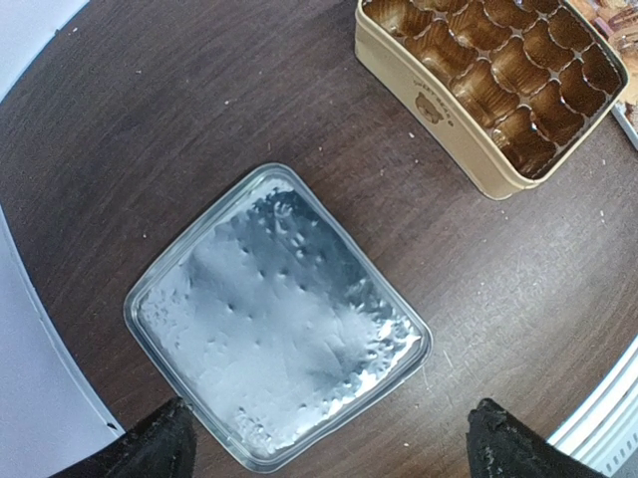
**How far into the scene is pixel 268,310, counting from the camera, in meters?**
~0.243 meters

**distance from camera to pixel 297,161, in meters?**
~0.248 meters

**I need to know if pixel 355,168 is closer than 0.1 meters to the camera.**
no

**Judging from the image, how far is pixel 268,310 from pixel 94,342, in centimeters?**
~17.8 centimeters

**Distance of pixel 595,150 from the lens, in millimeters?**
~236 millimeters

